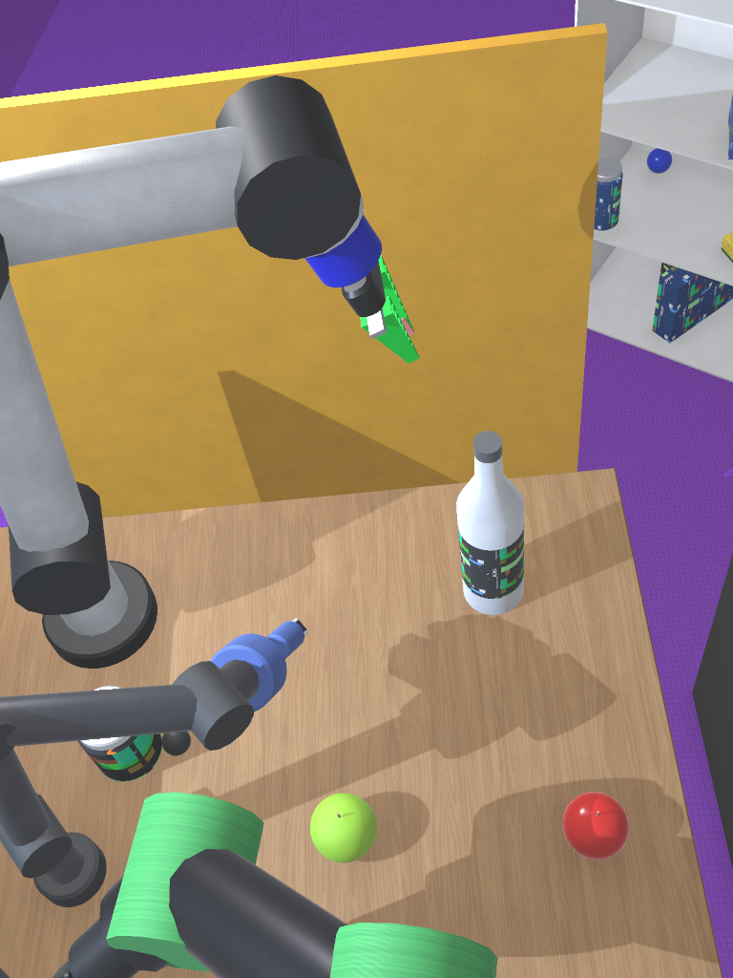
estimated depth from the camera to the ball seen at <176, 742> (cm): 128.3
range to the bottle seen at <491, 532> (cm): 121.8
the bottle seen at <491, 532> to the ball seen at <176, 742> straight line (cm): 44.1
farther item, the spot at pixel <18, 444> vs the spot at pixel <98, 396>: spot at pixel <98, 396>
